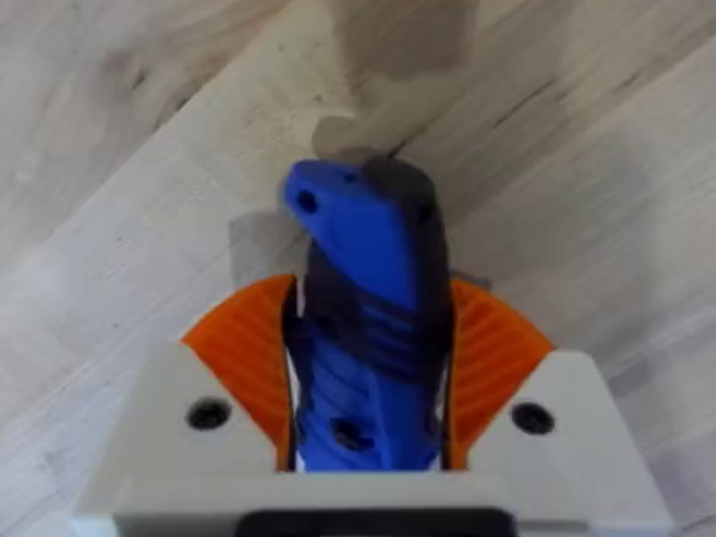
does the point at (549, 213) exceed 11 cm in distance from the camera
Answer: Yes.
how far between the point at (280, 149) and the point at (549, 213)
Answer: About 10 cm.
how far away is the point at (280, 149) from the camera in this shot
Answer: About 19 cm.
